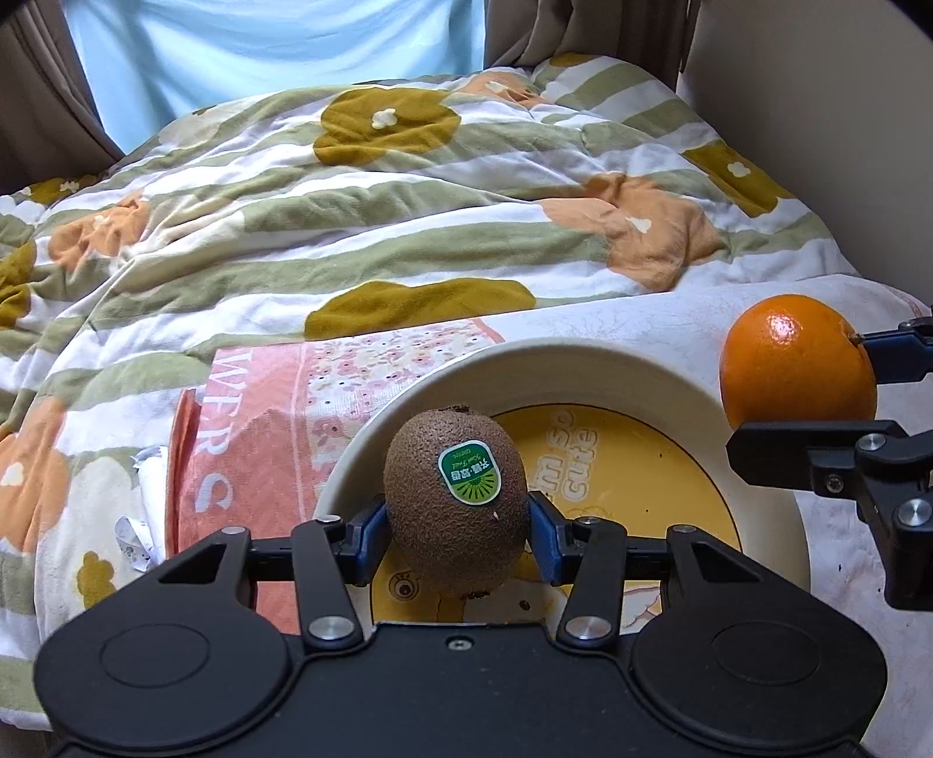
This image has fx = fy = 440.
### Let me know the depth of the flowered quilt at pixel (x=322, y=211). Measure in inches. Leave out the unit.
21.9

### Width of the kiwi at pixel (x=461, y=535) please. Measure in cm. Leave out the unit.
4.4

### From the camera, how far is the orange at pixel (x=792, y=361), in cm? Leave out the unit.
9.2

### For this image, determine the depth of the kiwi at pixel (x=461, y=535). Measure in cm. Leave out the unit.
12.5

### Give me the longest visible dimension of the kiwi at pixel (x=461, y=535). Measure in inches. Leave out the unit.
2.5

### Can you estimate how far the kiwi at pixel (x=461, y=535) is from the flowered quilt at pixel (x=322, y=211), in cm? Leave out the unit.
56.9

